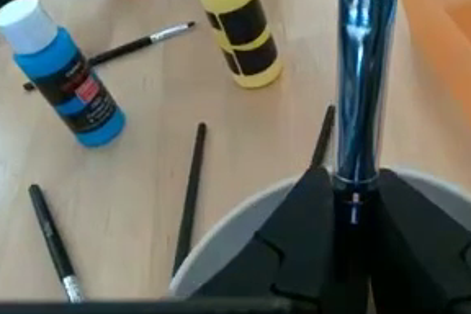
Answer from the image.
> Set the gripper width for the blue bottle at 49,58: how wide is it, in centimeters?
3.1 centimeters
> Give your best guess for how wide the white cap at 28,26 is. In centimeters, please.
2.4 centimeters
